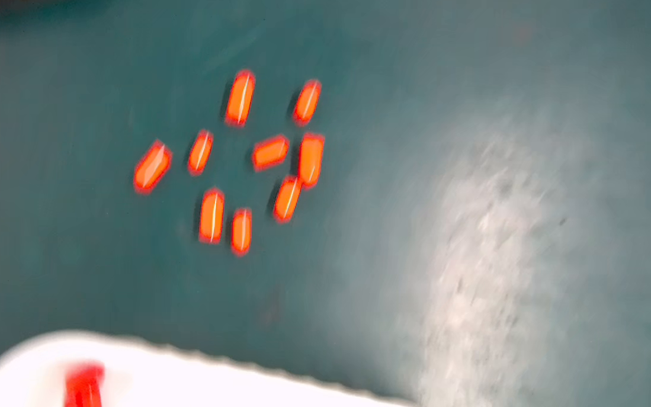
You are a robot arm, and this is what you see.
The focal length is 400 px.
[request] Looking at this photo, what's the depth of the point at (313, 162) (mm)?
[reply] The camera is 225 millimetres from the point at (313, 162).
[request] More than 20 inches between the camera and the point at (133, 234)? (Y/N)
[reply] N
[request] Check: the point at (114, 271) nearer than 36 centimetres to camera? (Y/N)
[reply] Y
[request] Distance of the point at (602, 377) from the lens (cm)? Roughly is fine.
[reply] Estimated at 24 centimetres.
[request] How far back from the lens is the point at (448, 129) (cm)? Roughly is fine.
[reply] 25 centimetres, roughly.
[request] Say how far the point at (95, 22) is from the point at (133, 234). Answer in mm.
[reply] About 120 millimetres.
